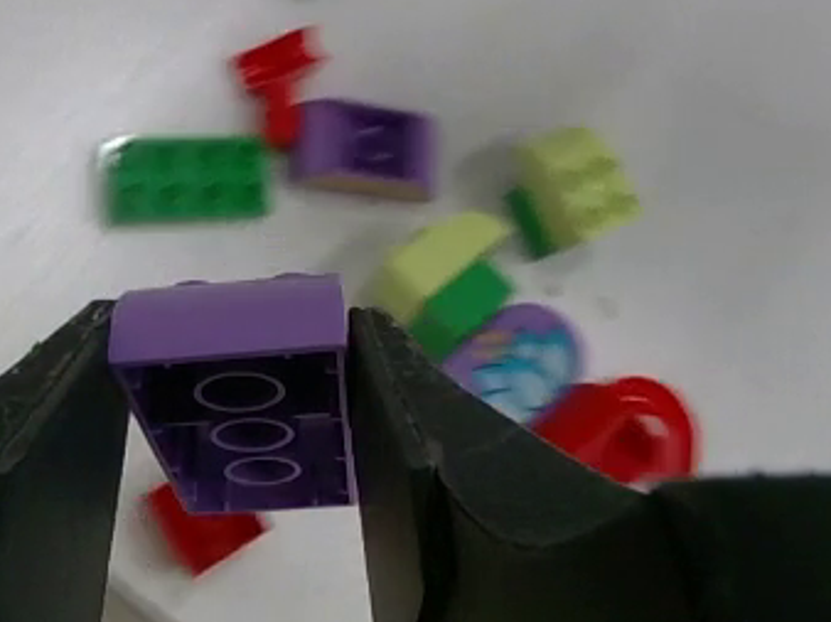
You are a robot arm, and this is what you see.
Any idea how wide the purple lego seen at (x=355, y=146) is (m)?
Around 0.035 metres, I'd say.

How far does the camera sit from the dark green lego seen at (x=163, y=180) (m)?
About 0.360 metres from the camera.

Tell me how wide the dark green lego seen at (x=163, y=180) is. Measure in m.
Around 0.031 metres across.

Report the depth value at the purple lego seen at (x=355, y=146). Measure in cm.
Roughly 37.7 centimetres from the viewpoint.

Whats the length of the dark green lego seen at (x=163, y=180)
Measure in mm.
around 61 millimetres

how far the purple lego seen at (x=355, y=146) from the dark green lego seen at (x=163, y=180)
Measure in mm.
Close to 76 millimetres.

